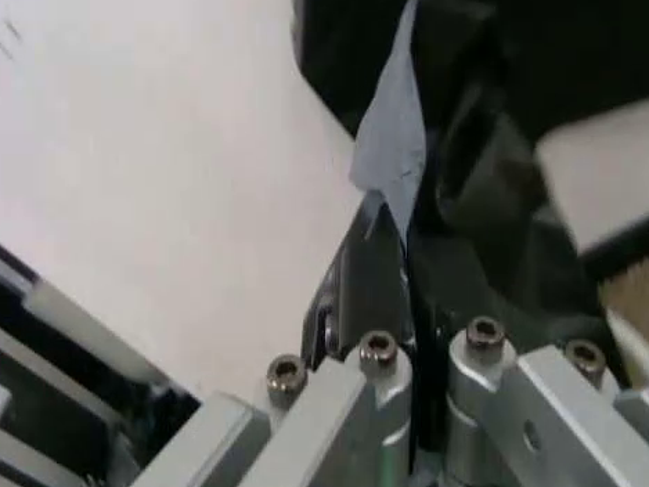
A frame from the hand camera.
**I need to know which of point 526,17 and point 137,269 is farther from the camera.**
Point 137,269

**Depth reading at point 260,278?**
About 68.4 cm

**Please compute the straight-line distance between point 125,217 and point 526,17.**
About 56.7 cm

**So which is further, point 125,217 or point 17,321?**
Point 17,321

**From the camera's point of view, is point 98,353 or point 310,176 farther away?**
Point 98,353

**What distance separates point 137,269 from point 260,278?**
About 20.8 cm

